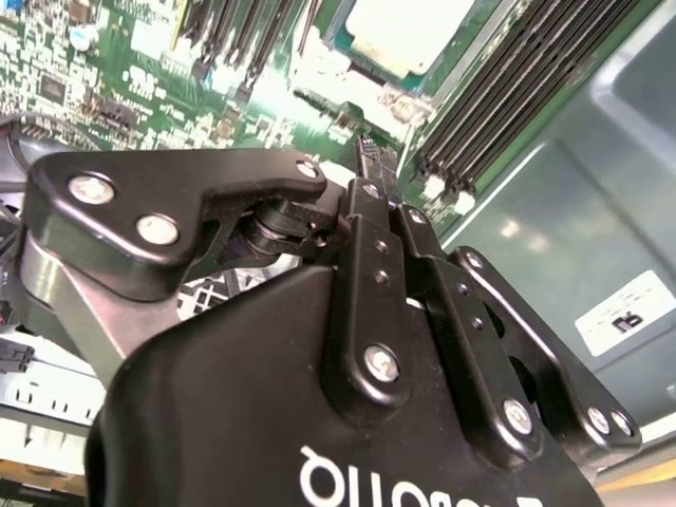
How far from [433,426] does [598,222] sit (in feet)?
0.428

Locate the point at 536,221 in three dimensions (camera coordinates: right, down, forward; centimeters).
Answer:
(9.3, -1.4, 19.4)

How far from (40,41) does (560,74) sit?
0.785 feet

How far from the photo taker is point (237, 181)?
99 mm

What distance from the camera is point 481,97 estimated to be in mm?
201

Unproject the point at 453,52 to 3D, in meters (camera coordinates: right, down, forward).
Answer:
(0.053, -0.090, 0.187)

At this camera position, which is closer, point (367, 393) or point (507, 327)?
point (367, 393)

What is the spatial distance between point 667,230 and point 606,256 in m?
0.021

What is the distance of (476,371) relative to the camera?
79 mm

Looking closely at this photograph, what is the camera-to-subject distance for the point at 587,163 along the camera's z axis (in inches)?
7.01

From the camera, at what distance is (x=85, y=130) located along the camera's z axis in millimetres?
217

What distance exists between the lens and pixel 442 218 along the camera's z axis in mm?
250

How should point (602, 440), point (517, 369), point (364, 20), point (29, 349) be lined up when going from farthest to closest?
point (29, 349)
point (364, 20)
point (517, 369)
point (602, 440)

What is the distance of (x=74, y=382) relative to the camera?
225 millimetres

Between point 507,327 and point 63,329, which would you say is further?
point 507,327

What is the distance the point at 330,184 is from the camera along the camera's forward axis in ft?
0.455

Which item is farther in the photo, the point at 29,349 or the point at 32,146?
the point at 32,146

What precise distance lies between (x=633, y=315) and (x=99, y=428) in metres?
0.152

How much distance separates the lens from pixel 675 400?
4.40 inches

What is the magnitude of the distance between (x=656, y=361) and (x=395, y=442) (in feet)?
0.334

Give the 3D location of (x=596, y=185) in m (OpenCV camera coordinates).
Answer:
(0.107, -0.027, 0.170)

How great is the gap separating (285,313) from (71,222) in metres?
0.039

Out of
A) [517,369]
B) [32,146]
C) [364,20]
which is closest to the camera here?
[517,369]
